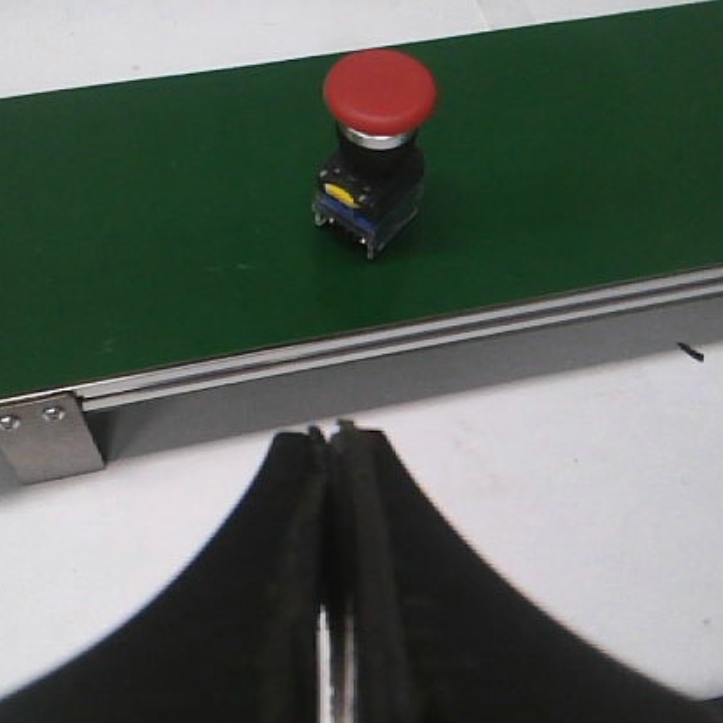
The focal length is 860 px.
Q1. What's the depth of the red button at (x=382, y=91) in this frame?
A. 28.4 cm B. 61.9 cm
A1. A.

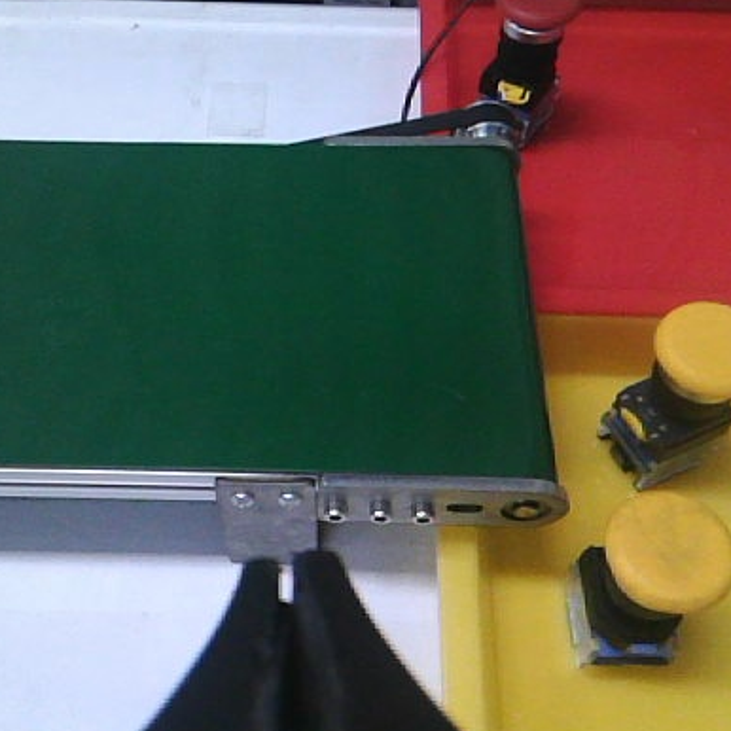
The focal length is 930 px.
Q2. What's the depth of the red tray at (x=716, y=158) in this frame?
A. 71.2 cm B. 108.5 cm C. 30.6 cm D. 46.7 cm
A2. D.

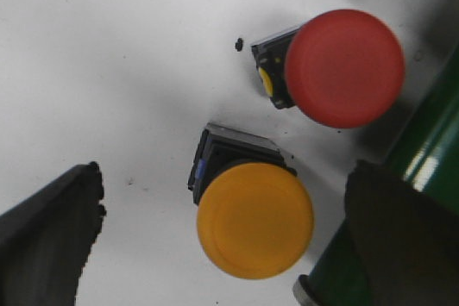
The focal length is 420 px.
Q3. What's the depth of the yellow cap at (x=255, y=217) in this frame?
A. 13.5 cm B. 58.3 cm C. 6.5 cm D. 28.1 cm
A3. A.

